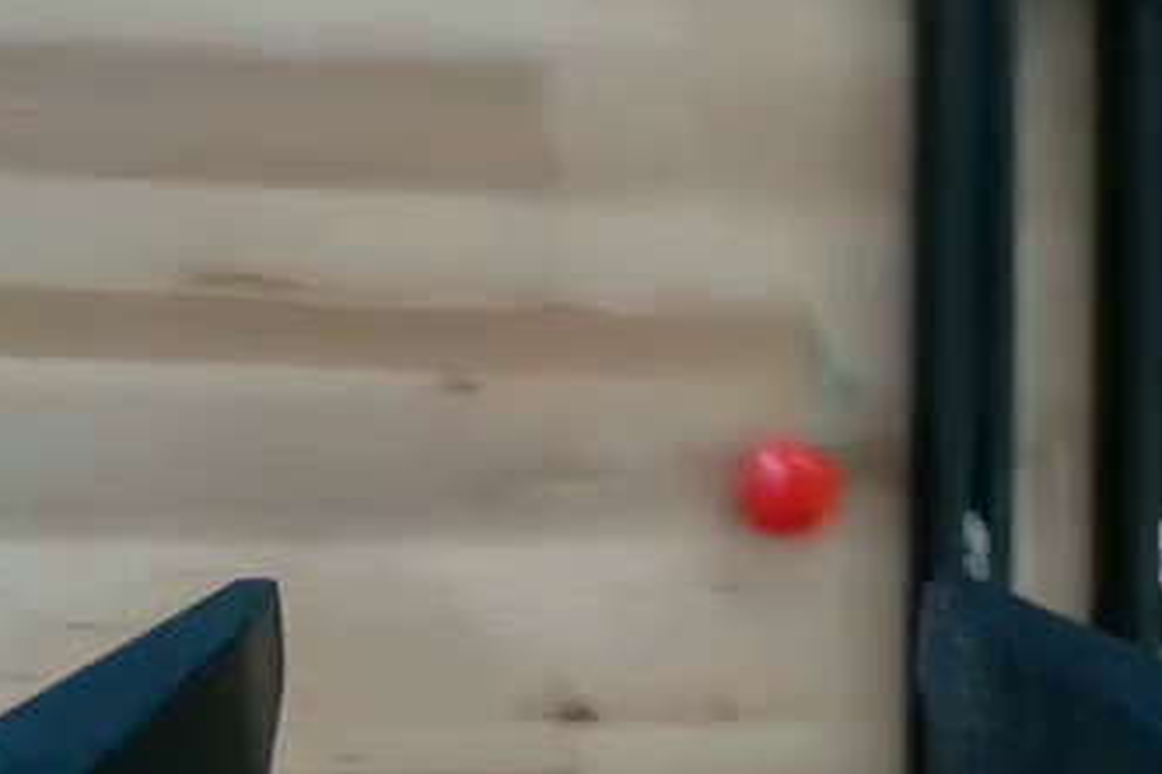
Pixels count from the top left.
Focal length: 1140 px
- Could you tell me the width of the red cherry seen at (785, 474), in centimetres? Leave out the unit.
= 2.8
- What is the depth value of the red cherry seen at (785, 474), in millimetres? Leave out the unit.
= 302
